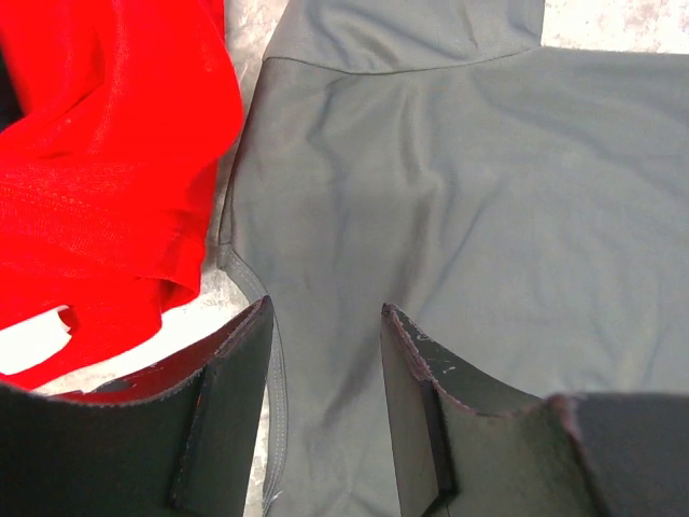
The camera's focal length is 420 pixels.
Question: How far is the point at x=220, y=226 from me, looking through this camera? A rough figure will do.
Answer: About 25cm.

Question: For this image, determine the depth of the point at x=671, y=307. A rough figure will do.
Answer: About 32cm.

Question: What's the difference between how far the point at x=673, y=121 is and how far the point at x=116, y=241 is from the camera? A rough figure will do.
Answer: About 14cm.

Question: From where the camera is, is the point at x=278, y=333 the more distant one compared to the point at x=467, y=443? (Y/N)
Answer: Y.

Question: Estimate the real-world distance between the point at x=445, y=401 and the point at x=673, y=121. A rough figure will do.
Answer: About 34cm.

Question: How far would I have to move to get from the point at x=467, y=443 to the point at x=116, y=241 in a straight line? A rough figure will do.
Answer: About 15cm.

Question: So how far away from us is the point at x=445, y=401 in this picture? A rough figure will do.
Answer: About 7cm.

